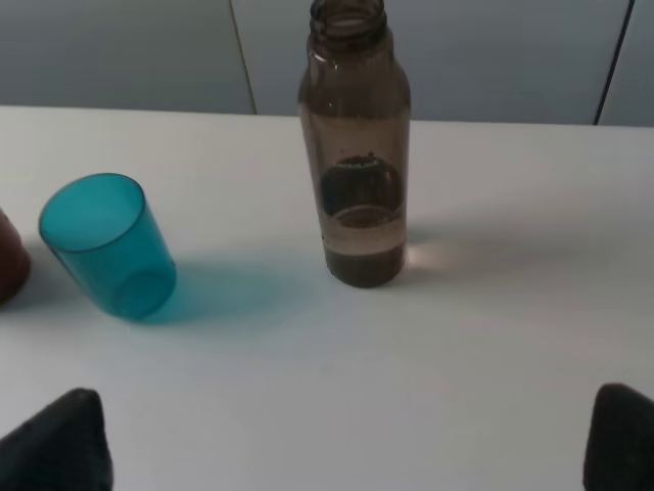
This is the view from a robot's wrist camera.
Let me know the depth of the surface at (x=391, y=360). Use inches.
17.0 in

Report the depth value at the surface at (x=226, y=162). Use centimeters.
56.9 cm

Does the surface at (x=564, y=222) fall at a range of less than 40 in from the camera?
Yes

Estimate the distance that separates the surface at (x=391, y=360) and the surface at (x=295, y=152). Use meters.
0.229 m

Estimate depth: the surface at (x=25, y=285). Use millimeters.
495 mm

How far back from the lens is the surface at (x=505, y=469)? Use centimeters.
37.9 cm

